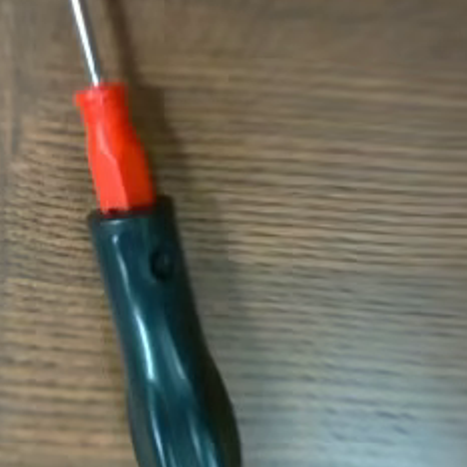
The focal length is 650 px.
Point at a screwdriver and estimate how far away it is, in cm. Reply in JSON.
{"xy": [185, 433], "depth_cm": 13.5}
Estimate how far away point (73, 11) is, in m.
0.12
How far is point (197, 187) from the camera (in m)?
0.14
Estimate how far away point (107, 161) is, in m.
0.12
